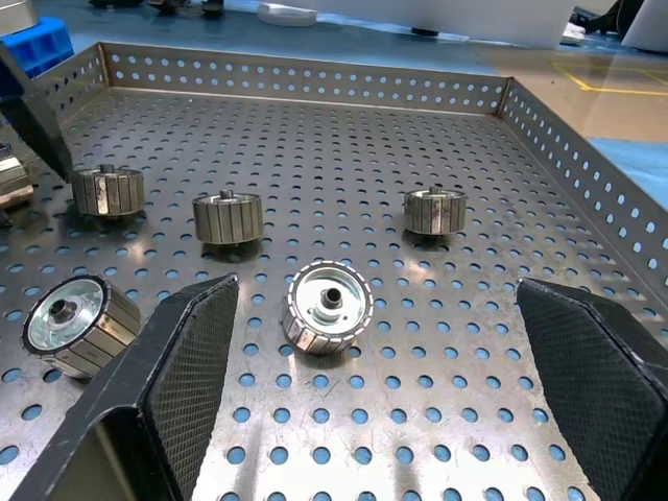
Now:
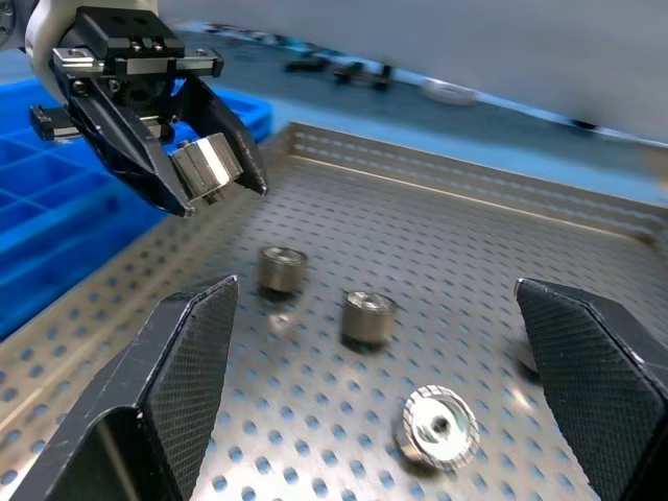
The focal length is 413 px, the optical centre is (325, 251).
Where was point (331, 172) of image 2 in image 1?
[166, 97]
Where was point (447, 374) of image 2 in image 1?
[333, 260]
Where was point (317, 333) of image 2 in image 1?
[172, 254]
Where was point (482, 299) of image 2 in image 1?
[357, 185]
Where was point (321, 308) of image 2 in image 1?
[174, 228]
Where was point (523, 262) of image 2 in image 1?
[391, 148]
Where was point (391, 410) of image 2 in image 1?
[277, 310]
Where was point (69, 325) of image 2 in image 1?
out of view
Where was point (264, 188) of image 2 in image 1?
moved
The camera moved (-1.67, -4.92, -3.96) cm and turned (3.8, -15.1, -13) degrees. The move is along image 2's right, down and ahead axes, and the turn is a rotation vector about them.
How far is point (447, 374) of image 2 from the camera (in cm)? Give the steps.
In image 1: (333, 260)
Lens distortion: small
Without the rotation = (333, 260) rotated by (-3.8, 15.1, 13) degrees = (439, 303)
Disparity in y = 303 - 374 = -71 px
Pixels from centre = 303 - 251 = 52 px
Depth = (focal length · move down - pixels from centre · move ahead) / disparity = (413 · (-4.92) - 52 · (-3.96)) / (-71) = (-2031.96 - (-205.92)) / (-71) = -1826.04 / (-71) = 25.7 cm
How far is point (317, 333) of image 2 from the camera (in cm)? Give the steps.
In image 1: (172, 254)
Lens distortion: small
Without the rotation = (172, 254) rotated by (-3.8, 15.1, 13) degrees = (286, 260)
Disparity in y = 260 - 333 = -73 px
Pixels from centre = 260 - 251 = 9 px
Depth = (focal length · move down - pixels from centre · move ahead) / disparity = (413 · (-4.92) - 9 · (-3.96)) / (-73) = (-2031.96 - (-35.64)) / (-73) = -1996.32 / (-73) = 27.3 cm
